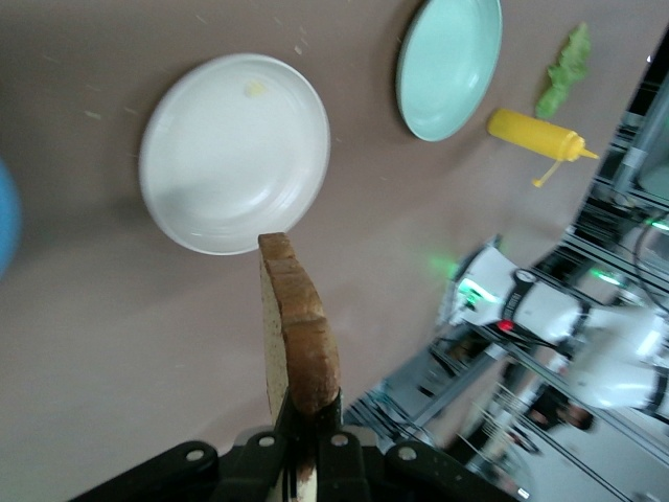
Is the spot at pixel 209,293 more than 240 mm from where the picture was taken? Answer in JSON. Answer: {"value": true}
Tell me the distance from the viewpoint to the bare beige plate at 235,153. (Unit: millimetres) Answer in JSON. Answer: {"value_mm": 398}
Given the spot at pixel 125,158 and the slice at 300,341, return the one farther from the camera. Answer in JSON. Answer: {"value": "spot at pixel 125,158"}
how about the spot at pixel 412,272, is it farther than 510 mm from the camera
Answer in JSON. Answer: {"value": true}
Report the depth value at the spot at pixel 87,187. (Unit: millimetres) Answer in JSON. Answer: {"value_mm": 338}
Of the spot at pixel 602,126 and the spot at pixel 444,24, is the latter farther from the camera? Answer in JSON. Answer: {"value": false}
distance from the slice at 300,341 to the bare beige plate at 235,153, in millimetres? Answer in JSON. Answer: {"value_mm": 307}
